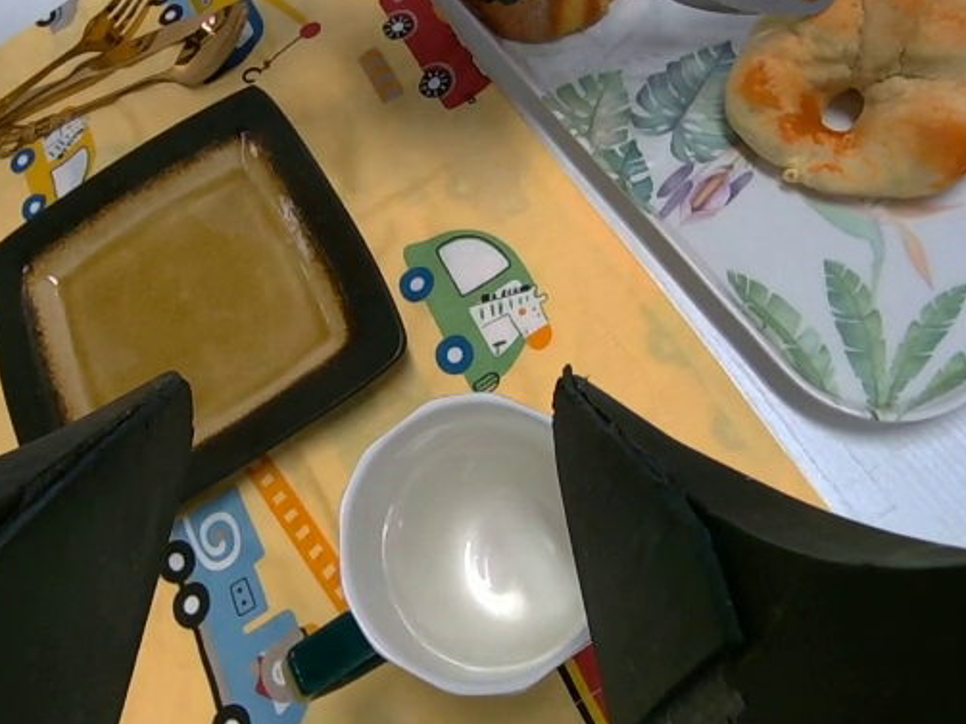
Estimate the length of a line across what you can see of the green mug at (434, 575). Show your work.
True span ≈ 7.9 cm
Opposite edges: (431, 405), (437, 685)
Apparent span = √((437 − 431)² + (685 − 405)²) = 280 px
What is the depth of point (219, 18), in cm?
45.6
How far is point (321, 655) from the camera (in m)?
0.229
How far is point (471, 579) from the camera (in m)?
0.240
